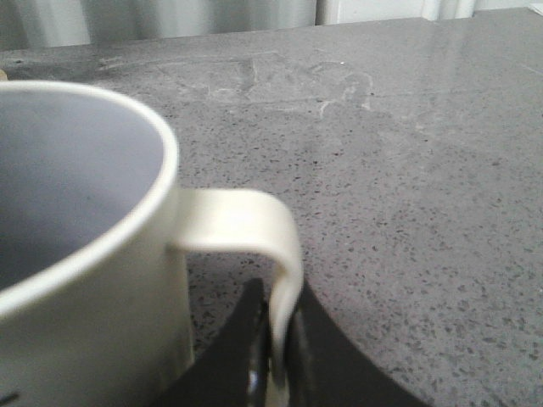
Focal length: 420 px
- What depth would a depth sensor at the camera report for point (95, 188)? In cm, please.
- 11.4 cm
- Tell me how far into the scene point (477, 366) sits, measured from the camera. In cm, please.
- 14.9 cm
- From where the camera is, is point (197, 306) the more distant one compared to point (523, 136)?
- nope
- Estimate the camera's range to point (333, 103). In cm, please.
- 32.5 cm
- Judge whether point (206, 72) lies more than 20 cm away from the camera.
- yep
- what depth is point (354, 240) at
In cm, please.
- 20.1 cm
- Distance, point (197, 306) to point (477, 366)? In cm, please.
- 10.6 cm
